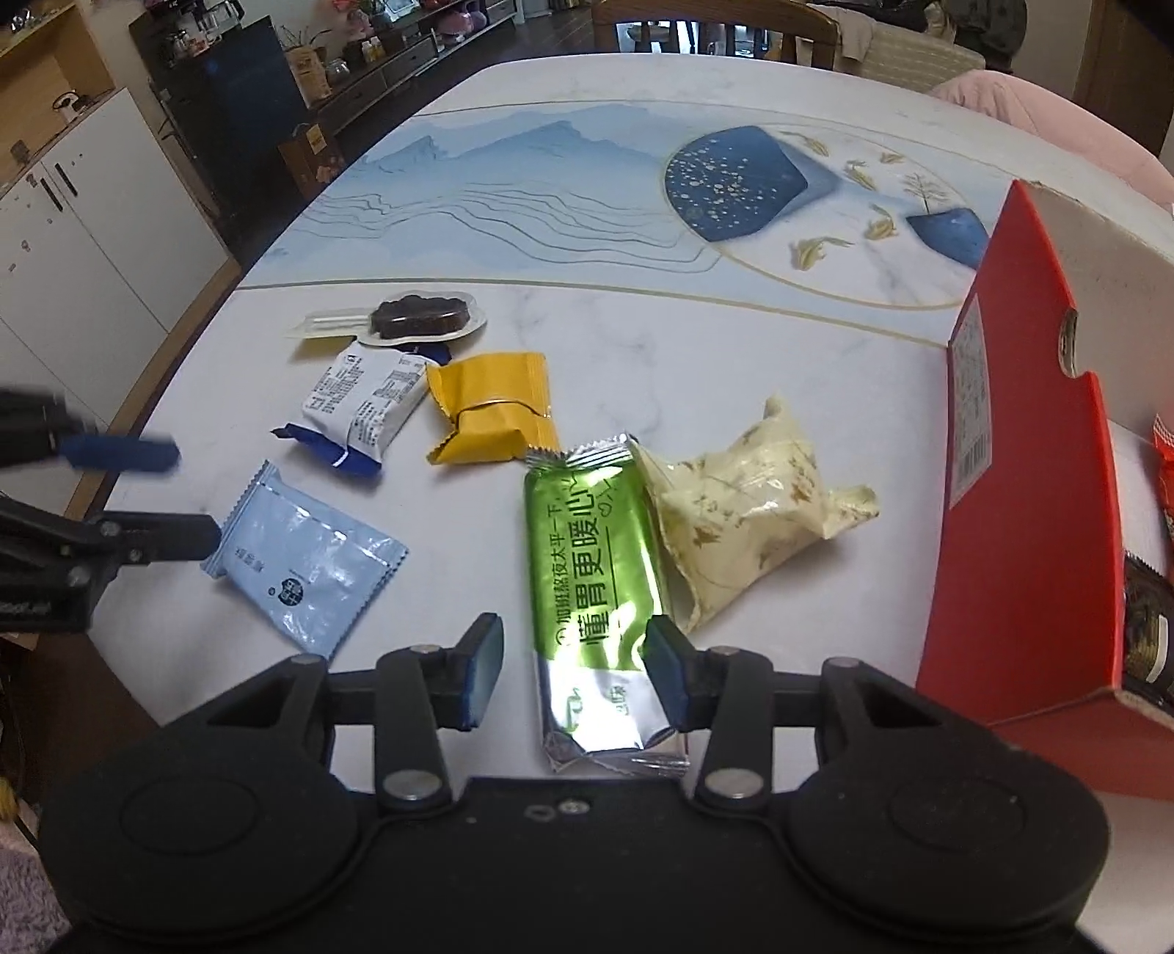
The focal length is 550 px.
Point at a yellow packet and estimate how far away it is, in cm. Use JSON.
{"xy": [491, 418], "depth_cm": 22.1}
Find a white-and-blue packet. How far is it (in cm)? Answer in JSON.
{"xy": [364, 404], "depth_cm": 23.9}
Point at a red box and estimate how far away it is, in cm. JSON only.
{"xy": [1028, 514], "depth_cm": 11.8}
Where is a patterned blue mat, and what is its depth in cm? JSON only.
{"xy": [587, 191], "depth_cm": 33.2}
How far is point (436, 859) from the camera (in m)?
0.045
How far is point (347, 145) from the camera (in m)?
2.022
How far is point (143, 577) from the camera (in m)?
0.235
